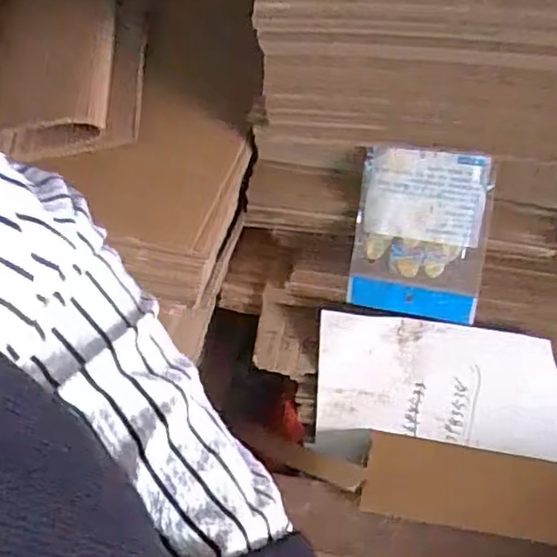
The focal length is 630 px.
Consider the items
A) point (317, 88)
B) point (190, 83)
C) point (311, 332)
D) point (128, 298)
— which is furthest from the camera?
point (190, 83)

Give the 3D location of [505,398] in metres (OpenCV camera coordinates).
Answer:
(0.267, 0.141, 0.705)

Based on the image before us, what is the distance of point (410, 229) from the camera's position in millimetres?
646

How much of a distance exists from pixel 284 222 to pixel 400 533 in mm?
373

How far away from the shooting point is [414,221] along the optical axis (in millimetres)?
643

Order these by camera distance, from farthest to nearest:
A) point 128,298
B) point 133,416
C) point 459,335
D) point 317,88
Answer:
point 459,335 → point 317,88 → point 128,298 → point 133,416

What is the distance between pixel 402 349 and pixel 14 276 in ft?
1.68

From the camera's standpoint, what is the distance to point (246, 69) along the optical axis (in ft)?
3.19

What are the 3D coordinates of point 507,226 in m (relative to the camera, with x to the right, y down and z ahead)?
(0.232, -0.052, 0.630)

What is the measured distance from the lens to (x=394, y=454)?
2.500 ft

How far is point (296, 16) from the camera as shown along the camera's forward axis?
587 mm

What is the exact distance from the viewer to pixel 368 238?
0.67 m

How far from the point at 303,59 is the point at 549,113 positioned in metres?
0.23

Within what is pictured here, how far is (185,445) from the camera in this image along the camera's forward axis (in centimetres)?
29.2

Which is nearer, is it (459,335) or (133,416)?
(133,416)

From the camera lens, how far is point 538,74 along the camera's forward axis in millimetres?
542

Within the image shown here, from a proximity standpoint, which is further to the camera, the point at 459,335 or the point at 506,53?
the point at 459,335

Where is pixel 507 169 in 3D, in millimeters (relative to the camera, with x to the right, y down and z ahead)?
(218, -103, 597)

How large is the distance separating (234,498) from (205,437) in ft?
0.11

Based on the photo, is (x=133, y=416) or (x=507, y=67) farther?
(x=507, y=67)

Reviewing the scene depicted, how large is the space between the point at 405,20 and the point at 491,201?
180 millimetres

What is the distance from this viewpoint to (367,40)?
58.1 cm

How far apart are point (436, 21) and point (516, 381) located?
0.39 meters
